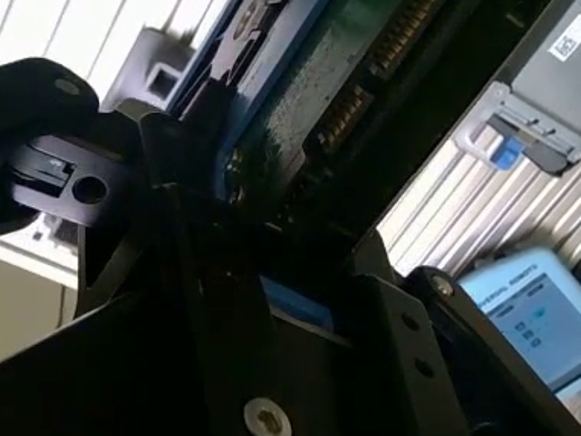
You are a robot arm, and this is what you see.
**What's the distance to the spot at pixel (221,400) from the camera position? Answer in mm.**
68 mm

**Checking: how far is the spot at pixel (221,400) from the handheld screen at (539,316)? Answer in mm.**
650 mm

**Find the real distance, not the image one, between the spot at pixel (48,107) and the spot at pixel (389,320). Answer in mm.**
67 mm

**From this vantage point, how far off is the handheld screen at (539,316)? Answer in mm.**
658 mm

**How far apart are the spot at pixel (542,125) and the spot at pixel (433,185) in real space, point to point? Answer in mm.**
206 mm

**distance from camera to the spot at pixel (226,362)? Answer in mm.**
73 mm

